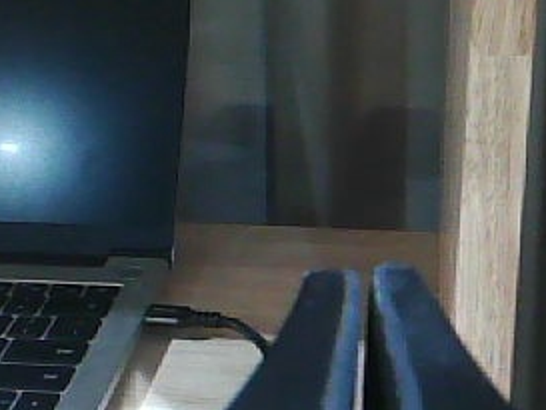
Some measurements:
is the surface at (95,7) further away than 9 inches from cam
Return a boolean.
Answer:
true
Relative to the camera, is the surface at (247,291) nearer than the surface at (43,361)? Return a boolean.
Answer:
false
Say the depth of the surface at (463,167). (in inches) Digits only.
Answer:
11.2
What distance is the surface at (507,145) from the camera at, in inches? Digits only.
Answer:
10.9
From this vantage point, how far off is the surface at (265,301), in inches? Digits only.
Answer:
21.3
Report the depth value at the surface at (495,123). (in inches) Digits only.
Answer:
10.8
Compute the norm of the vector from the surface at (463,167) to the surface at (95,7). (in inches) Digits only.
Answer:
13.2
